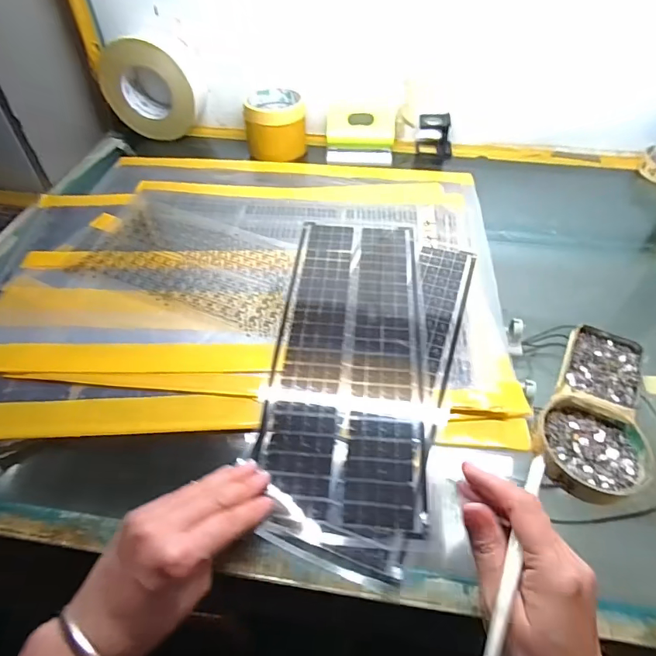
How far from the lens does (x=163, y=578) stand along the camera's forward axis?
0.255 meters

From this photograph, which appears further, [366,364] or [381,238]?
[381,238]

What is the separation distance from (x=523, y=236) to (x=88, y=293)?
2.431ft

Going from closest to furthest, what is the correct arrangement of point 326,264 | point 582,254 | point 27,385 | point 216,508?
point 216,508, point 27,385, point 326,264, point 582,254

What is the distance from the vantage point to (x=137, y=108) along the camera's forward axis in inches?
27.18

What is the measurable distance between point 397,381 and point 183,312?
8.97 inches

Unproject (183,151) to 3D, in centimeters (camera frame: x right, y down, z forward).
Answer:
(-25.5, -31.1, 77.5)

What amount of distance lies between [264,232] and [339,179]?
165 millimetres

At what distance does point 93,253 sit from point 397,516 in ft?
1.431

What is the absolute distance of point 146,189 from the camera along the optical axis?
60.8 cm

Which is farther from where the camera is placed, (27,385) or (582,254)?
(582,254)

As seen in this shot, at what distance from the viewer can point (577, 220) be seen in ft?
2.652

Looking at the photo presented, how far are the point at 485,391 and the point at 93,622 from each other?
32.4 cm

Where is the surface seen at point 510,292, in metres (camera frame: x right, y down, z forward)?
(0.365, -0.070, 0.878)

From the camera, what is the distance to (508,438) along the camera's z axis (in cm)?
36.5

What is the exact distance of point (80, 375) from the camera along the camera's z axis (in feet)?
1.268

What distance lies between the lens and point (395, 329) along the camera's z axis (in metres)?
0.434

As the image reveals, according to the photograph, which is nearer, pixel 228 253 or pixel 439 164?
pixel 228 253

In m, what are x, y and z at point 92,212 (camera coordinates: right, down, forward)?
(-0.307, -0.151, 0.573)

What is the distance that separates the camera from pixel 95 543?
0.321 m

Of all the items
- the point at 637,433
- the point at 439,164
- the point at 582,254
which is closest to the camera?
the point at 637,433

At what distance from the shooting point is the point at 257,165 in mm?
684

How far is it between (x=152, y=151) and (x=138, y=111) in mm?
84
